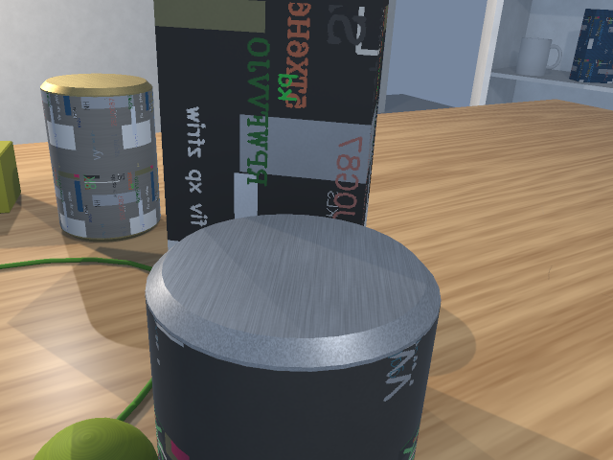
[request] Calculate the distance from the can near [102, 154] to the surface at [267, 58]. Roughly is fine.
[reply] approximately 24 cm
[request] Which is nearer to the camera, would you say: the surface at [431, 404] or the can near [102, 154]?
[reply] the surface at [431, 404]
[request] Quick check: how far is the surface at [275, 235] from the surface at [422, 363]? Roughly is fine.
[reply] approximately 5 cm
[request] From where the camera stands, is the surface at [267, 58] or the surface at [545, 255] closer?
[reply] the surface at [267, 58]
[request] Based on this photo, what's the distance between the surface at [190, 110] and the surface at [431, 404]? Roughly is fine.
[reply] approximately 17 cm
